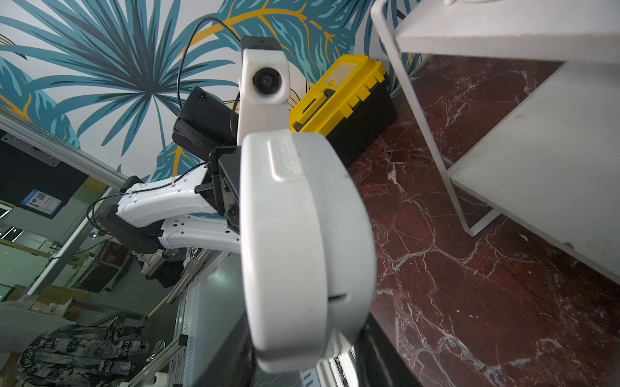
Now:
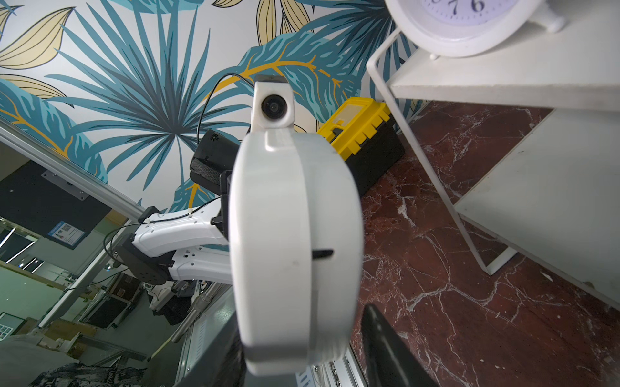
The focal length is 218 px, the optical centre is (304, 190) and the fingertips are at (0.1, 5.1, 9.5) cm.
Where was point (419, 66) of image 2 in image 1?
[430, 13]
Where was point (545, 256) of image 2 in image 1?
[531, 221]
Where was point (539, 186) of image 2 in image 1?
[533, 152]
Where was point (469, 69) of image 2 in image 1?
[488, 17]
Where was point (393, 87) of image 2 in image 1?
[399, 39]
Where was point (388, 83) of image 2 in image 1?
[393, 34]
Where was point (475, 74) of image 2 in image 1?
[495, 23]
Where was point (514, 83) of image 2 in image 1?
[546, 31]
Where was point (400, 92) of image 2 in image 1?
[407, 44]
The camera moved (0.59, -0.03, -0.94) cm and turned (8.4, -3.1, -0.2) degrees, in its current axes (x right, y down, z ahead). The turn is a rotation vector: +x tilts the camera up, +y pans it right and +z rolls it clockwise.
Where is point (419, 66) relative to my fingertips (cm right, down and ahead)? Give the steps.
In image 1: (430, 13)
Lens distortion: small, but non-square pixels can throw off triangulation
Depth by eye ~ 16.4 cm
Right of the camera ~ 8.7 cm
Down from the camera ~ -8.7 cm
Offset = (right, down, depth) - fingertips = (8.7, -8.7, 16.4) - (0.1, 5.1, 9.5) = (8.6, -13.8, 6.9) cm
Would the fingertips close on that exact spot? no
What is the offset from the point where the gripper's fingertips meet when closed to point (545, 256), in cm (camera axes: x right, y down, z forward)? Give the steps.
In image 1: (531, 221)
Lens distortion: small
Without the rotation = (531, 221) rotated by (-8.4, 3.1, 0.2) degrees = (565, 259)
Disparity in x = 565 - 545 = 20 px
Pixels from centre = 565 - 304 = 261 px
Depth = (focal length * move right - pixels from centre * move ahead) / disparity = (218 * 0.59 - 261 * (-0.94)) / 20 = (128.62 - (-245.34)) / 20 = 373.96 / 20 = 18.7 cm
Right of the camera ~ 20.7 cm
Down from the camera ~ 5.3 cm
Offset = (right, down, depth) - fingertips = (20.7, 5.3, 18.7) - (0.1, 5.1, 9.5) = (20.6, 0.2, 9.2) cm
Would the fingertips close on that exact spot? no
